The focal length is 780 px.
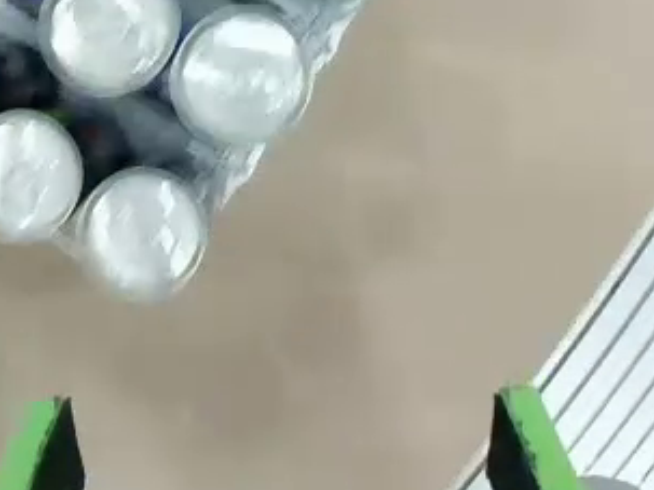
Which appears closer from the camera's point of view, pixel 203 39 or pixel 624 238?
pixel 203 39

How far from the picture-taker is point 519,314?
0.463m

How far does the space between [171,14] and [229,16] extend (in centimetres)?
2.2

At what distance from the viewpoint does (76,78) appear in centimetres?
27.4

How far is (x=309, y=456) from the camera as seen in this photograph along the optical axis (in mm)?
473

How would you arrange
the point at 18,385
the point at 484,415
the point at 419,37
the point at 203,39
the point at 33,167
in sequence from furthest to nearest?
the point at 484,415 → the point at 18,385 → the point at 419,37 → the point at 33,167 → the point at 203,39

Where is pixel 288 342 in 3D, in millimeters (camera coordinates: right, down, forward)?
(-22, 57, 454)

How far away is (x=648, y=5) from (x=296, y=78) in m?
0.265

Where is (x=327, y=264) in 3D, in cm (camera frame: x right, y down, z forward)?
(0.0, 1.1, 44.5)

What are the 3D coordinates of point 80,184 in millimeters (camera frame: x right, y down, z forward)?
(-100, -24, 305)

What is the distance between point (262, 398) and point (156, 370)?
65 millimetres

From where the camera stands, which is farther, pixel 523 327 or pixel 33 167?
pixel 523 327

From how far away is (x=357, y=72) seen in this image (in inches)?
16.58

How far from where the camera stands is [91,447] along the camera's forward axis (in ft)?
1.511

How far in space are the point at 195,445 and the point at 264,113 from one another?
0.848ft

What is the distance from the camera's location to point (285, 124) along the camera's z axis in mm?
285

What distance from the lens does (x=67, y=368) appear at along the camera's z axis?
44.7 centimetres

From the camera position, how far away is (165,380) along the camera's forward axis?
1.489 feet

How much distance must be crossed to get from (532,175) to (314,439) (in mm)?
206

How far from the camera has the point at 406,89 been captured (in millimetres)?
426

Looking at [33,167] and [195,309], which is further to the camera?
[195,309]

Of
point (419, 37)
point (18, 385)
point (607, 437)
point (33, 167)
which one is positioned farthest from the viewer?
point (607, 437)

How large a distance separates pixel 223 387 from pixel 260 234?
9.7 cm
